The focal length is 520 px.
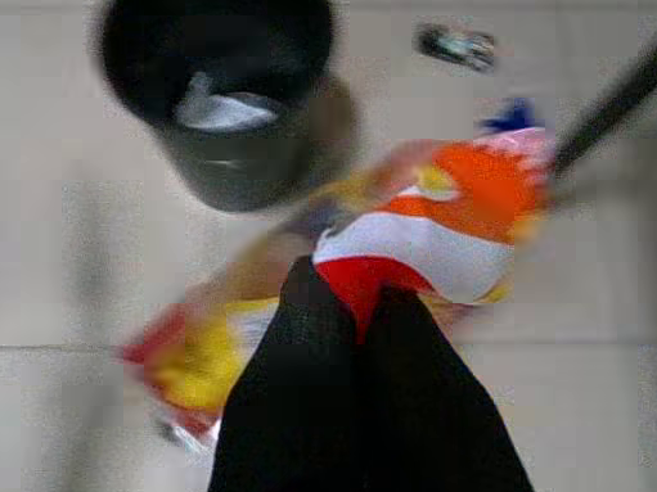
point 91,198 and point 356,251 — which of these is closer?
point 356,251

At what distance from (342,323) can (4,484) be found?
0.733 meters

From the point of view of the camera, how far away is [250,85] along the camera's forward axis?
76.0 centimetres

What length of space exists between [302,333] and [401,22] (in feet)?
2.933

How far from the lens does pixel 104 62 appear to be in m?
0.509

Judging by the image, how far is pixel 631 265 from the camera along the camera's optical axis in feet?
2.630

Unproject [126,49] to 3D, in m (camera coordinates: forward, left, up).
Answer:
(0.550, 0.221, 0.215)

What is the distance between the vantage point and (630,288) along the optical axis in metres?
0.789

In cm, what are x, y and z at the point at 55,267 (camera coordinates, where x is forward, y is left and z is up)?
(69.5, 37.5, -3.0)

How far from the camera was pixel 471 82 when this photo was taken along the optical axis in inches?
32.82

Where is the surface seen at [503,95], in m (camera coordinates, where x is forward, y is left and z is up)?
(0.832, -0.279, 0.241)

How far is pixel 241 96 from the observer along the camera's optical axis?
0.772m

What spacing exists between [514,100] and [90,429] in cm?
77.9

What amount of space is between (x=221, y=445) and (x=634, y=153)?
36.73 inches

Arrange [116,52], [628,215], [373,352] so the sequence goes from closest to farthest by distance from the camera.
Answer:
[373,352], [116,52], [628,215]

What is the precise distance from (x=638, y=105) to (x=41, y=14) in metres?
0.869

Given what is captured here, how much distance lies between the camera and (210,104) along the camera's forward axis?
0.751 m

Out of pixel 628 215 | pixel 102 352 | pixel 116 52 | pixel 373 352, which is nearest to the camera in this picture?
pixel 373 352

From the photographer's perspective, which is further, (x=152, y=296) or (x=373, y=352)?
(x=152, y=296)

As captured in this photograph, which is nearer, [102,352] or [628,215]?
[102,352]

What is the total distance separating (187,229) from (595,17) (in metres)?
0.770

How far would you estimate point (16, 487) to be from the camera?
61.7 cm

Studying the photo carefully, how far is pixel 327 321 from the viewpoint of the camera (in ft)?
0.224
